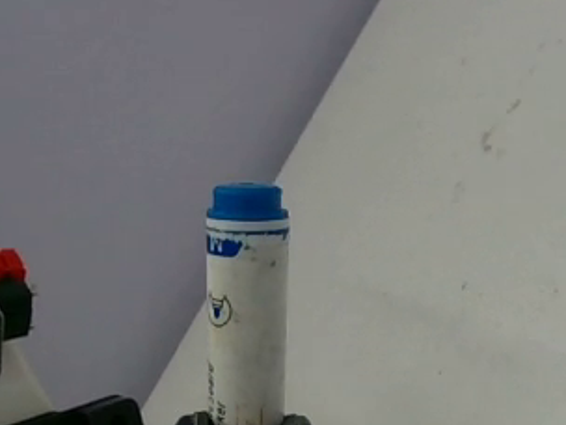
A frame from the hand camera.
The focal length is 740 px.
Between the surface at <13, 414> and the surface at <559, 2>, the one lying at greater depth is the surface at <559, 2>.
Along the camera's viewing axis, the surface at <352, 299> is 592 mm out.
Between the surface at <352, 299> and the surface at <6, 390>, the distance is 363 mm.
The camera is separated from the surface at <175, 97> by 808 mm.
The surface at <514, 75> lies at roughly 588 mm from the camera.
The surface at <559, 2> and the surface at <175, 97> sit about 394 mm from each other.
